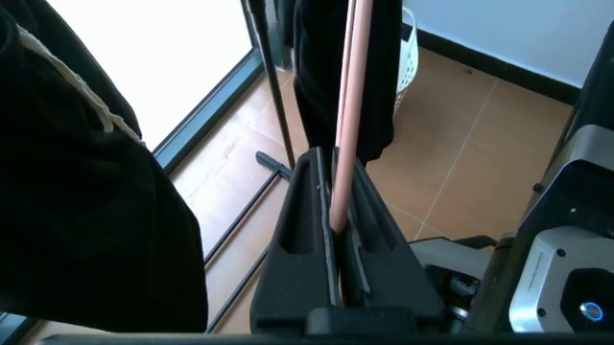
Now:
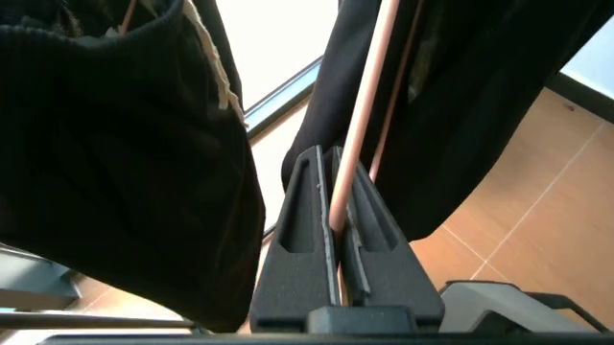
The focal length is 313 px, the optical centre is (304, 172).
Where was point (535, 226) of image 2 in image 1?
[459, 181]
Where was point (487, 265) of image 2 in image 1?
[425, 226]
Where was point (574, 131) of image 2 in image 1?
[475, 92]
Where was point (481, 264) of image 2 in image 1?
[420, 226]
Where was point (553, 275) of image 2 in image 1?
[480, 220]
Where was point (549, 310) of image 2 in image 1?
[474, 251]
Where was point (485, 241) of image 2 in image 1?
[420, 205]
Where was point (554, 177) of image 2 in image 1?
[467, 135]
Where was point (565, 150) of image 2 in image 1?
[471, 110]
